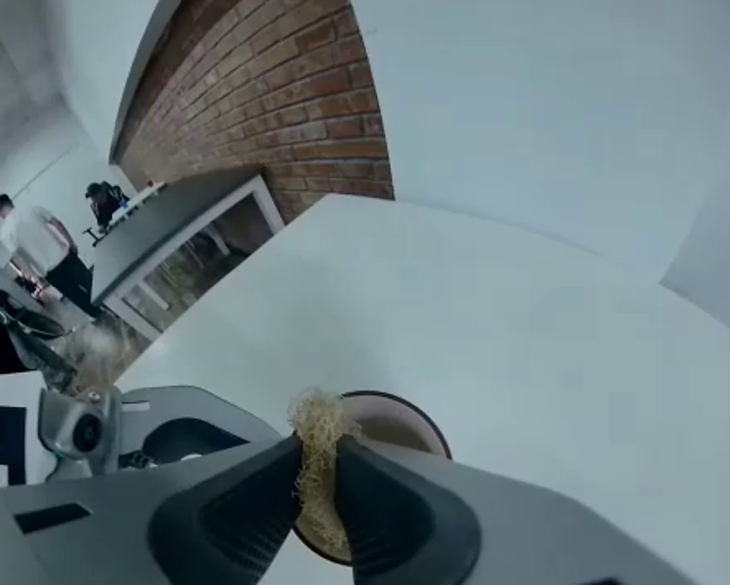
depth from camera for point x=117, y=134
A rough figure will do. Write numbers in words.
one thousand three hundred forty-eight millimetres

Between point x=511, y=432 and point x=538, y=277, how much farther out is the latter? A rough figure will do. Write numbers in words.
ninety-three millimetres

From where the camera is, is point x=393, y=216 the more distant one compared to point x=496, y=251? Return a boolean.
true

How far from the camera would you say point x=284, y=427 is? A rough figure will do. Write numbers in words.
two hundred millimetres

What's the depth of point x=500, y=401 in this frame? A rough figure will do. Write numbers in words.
one hundred ninety millimetres

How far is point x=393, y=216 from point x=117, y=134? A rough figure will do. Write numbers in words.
two thousand six hundred ninety-seven millimetres

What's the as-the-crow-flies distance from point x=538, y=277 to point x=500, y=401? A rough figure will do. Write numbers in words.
one hundred fifty-five millimetres

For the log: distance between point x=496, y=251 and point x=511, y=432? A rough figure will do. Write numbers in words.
two hundred thirteen millimetres

